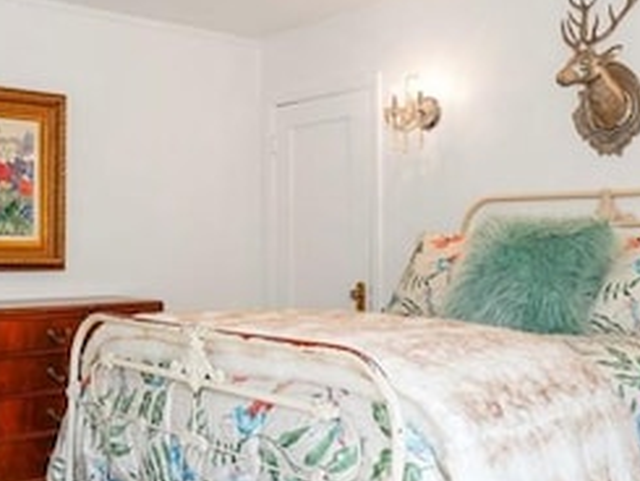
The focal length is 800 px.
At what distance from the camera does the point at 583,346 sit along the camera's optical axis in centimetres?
244

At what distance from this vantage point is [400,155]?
4.31 metres

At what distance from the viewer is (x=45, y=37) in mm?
4091

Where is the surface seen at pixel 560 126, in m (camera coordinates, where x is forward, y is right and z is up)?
(3.70, 1.03, 0.50)

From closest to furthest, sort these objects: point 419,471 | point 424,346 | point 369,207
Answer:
point 419,471, point 424,346, point 369,207

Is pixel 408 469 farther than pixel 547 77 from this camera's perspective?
No

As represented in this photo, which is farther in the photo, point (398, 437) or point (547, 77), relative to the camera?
point (547, 77)

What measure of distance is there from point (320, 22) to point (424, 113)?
0.99 m

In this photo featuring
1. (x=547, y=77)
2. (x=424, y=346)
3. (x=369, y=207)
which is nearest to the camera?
(x=424, y=346)

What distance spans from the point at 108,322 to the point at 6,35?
217 centimetres

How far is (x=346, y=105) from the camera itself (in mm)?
4578

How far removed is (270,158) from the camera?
197 inches

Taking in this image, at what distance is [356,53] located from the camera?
14.9 ft

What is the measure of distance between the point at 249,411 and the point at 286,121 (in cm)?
324

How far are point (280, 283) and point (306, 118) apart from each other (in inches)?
40.0

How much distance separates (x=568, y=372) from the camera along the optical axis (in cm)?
203

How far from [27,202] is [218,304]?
141 cm

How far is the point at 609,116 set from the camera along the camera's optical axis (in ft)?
11.5

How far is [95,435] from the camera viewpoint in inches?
95.0

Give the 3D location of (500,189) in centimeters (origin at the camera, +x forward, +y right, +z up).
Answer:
(389, 82, 24)

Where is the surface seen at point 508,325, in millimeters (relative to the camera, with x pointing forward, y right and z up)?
(2825, 623, -291)

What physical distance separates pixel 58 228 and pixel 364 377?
2.81 m
